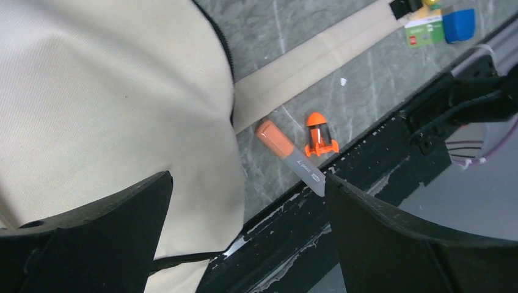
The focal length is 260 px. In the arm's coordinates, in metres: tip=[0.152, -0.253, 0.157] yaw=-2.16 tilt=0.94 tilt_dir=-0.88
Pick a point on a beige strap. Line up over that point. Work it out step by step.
Beige strap: at (267, 88)
Going straight down, the gripper lands at: (203, 162)
Offset right in the picture ~ 0.069 m
Offset up in the picture ~ 0.084 m
Picture right, in the arm's axes = (cos(yaw), sin(yaw)) = (cos(-2.16), sin(-2.16)) = (-0.556, -0.831)
Picture up, in the arm's axes = (-sin(yaw), cos(yaw)) = (0.831, -0.556)
Move = offset right * picture right + offset up * picture up = 0.069 * (-0.556, -0.831) + 0.084 * (0.831, -0.556) = (0.031, -0.104) m
Goal = tip + move = (0.152, -0.253) + (0.031, -0.104) = (0.183, -0.357) m
Length of the move = sqrt(0.031**2 + (-0.104)**2) = 0.109 m
Lined up before moving (within 0.02 m)? 0.109 >= 0.02, so no
